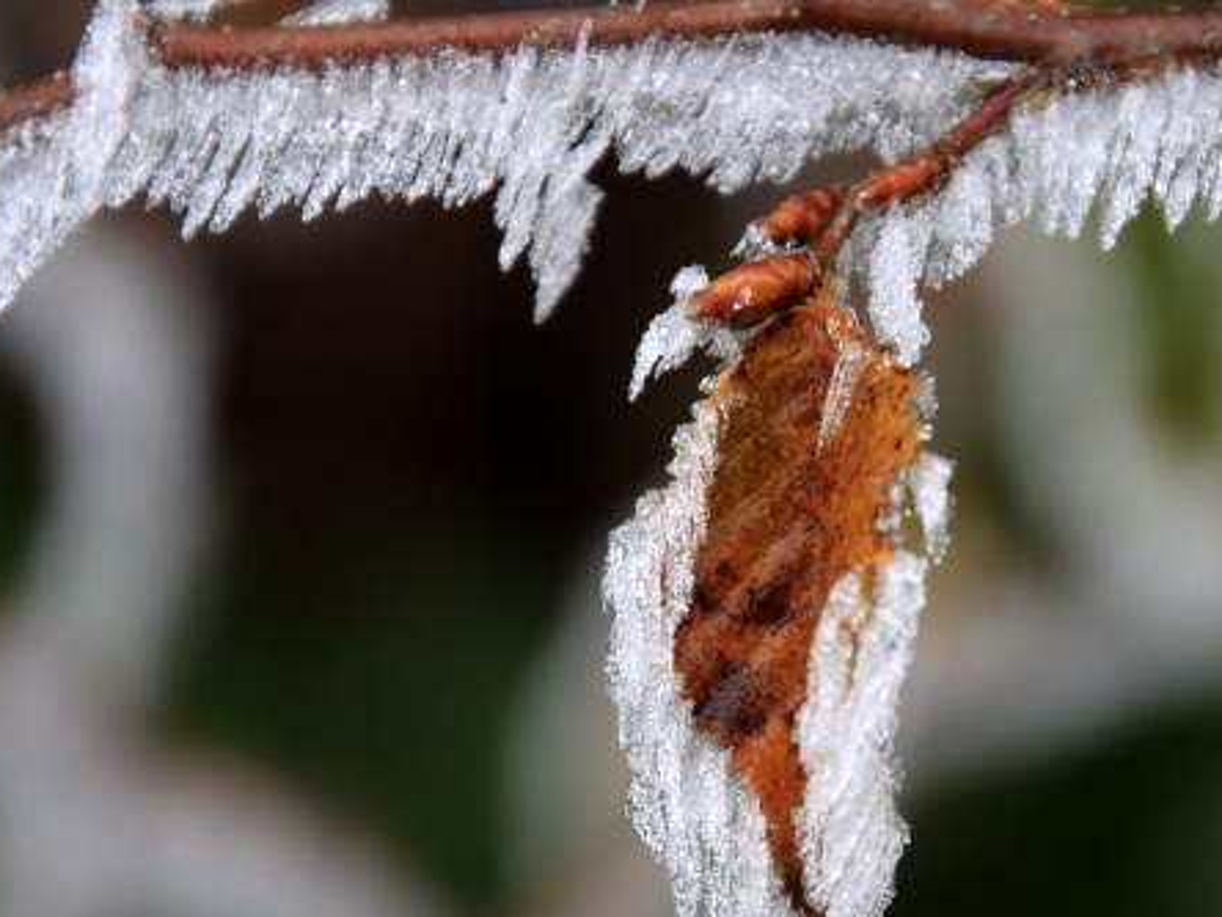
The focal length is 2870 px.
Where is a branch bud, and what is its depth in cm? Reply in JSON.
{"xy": [755, 290], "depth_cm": 14.6}
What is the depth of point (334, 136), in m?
0.164
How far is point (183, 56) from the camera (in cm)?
16.2
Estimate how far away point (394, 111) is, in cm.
16.3
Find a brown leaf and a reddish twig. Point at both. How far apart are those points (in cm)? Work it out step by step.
Brown leaf: at (791, 543), depth ≈ 14.6 cm
Reddish twig: at (843, 216), depth ≈ 15.4 cm
Offset in the image plane ≈ 1.8 cm
Depth offset = 15.4 - 14.6 = 0.8 cm
Total distance = √(offset in the image plane² + depth offset²) = √(1.8² + 0.8²) = 2.0 cm
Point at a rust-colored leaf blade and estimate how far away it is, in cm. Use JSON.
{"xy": [780, 670], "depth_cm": 14.5}
